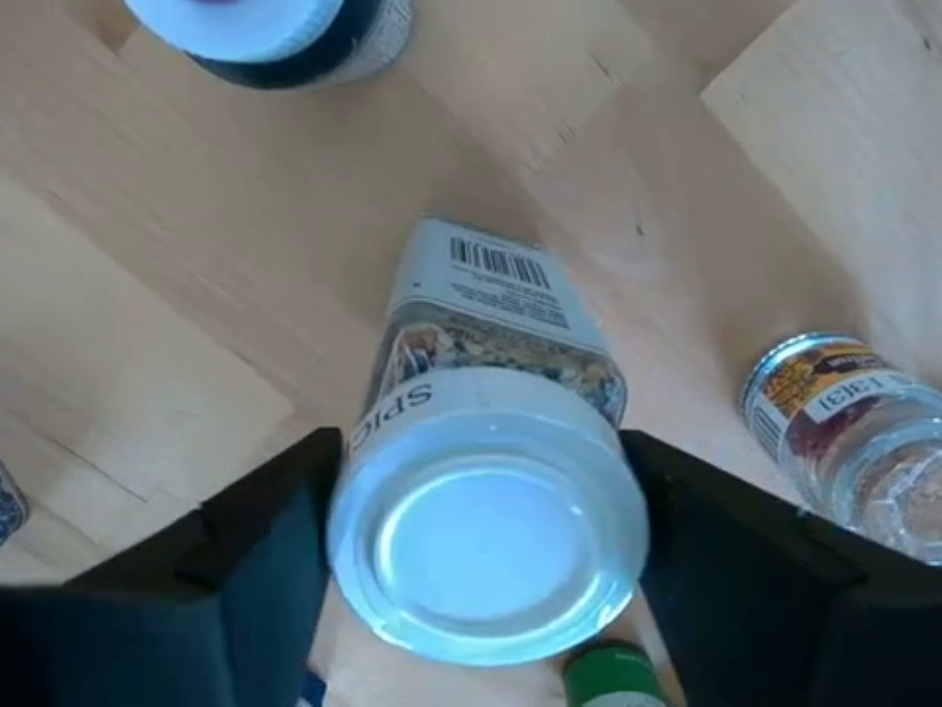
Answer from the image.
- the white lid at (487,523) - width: 4.2 cm.
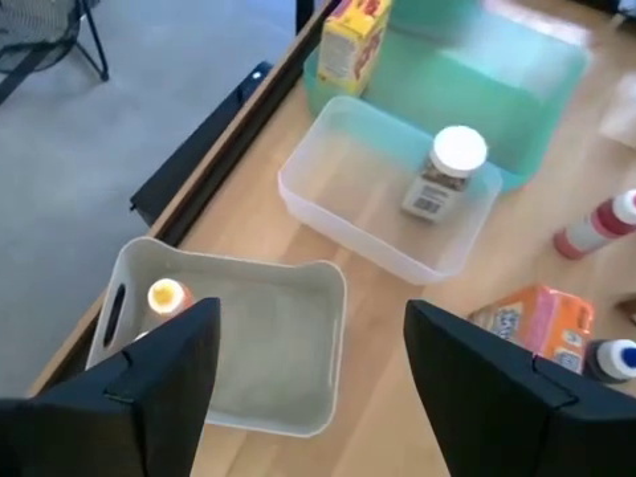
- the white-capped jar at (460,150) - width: 4.1 cm.
